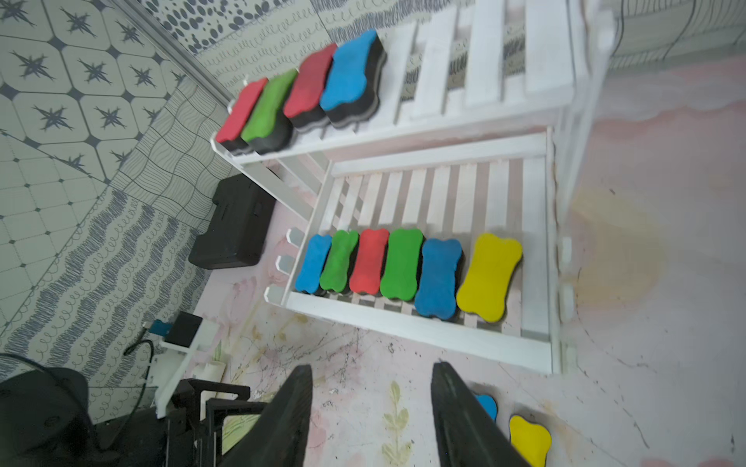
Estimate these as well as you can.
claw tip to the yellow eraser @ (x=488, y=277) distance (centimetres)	16.5
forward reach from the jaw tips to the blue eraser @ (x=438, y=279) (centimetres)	13.5
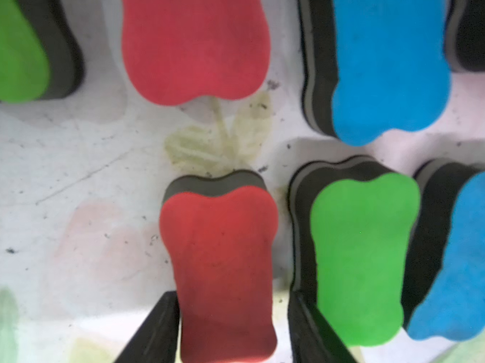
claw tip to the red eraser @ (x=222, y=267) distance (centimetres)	2.3
